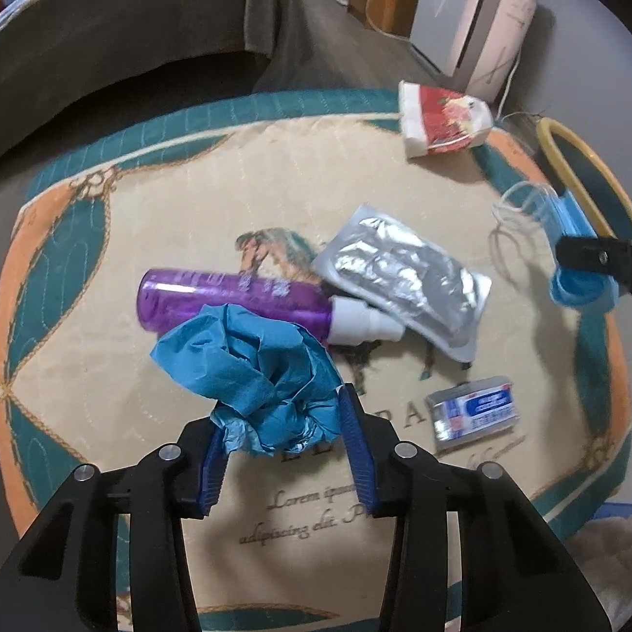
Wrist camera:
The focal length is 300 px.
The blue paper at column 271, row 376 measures 44 mm across.
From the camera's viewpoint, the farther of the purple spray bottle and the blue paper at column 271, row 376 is the purple spray bottle.
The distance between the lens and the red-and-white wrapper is 176 mm.
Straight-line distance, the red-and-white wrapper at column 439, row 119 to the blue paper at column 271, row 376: 231 mm.
